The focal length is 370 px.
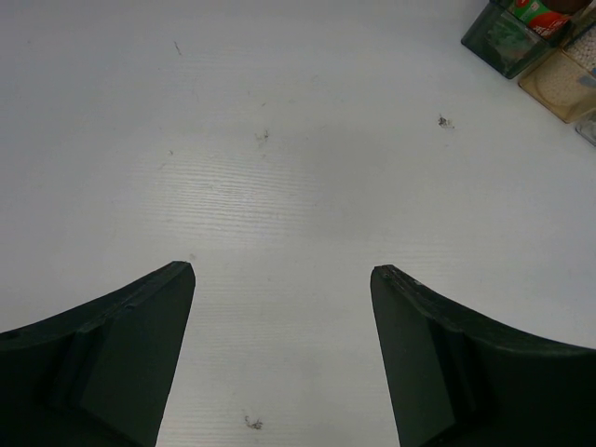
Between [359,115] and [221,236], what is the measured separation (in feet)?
0.63

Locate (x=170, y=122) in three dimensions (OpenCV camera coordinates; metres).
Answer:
(-0.124, -0.108, 0.366)

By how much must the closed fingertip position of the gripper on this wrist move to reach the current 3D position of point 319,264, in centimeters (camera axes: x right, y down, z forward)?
(3.0, 1.8, 20.3)

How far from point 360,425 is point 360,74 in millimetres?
352

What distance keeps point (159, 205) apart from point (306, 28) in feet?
0.82

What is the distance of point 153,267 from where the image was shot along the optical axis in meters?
0.34

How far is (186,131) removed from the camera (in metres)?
0.36

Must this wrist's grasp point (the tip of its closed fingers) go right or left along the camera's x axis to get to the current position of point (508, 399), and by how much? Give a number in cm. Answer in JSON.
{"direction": "right", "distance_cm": 4.1}

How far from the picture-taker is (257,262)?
34.8 cm

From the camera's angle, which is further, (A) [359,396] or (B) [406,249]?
(B) [406,249]

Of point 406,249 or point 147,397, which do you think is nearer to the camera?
point 147,397

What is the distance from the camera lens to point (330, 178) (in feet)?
1.21

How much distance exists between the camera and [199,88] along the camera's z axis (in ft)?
1.23

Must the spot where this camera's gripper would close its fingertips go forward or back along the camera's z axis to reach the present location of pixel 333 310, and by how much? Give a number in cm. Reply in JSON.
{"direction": "forward", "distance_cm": 19.7}

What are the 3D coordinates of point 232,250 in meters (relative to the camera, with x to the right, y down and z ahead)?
(-0.059, 0.021, 0.348)

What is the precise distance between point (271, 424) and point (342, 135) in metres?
0.29

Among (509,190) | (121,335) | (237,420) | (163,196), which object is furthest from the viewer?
(509,190)

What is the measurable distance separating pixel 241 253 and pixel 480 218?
247 millimetres

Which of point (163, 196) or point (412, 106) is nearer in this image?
point (163, 196)

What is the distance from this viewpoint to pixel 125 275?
336mm

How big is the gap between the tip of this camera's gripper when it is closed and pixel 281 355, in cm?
21.1

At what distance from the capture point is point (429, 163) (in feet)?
1.25

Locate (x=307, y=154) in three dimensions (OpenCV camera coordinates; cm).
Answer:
(1.4, -7.6, 37.2)

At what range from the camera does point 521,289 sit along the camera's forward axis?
1.196 ft

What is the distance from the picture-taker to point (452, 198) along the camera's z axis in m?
0.38

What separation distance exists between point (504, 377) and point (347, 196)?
0.31 metres

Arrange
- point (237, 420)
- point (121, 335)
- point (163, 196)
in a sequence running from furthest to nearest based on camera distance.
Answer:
point (163, 196)
point (237, 420)
point (121, 335)
